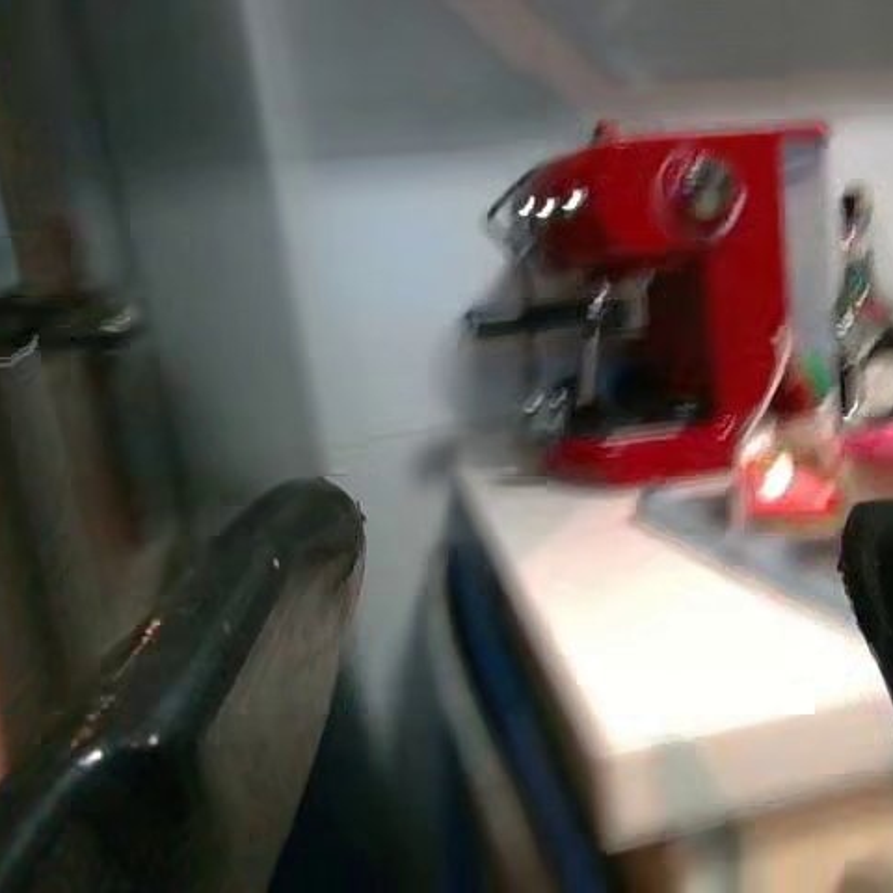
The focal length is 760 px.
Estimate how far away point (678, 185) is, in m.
0.587
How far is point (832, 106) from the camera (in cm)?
84.6
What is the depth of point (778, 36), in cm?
83.0
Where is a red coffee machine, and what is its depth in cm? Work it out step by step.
Position in the image: (681, 252)
Endpoints: (647, 136), (651, 480)
Apparent size = √((651 − 647)² + (480 − 136)²) = 344 px
True size ≈ 27.0 cm
Depth = focal length × true size / apparent size = 760 × 27.0 / 344 = 59.7 cm
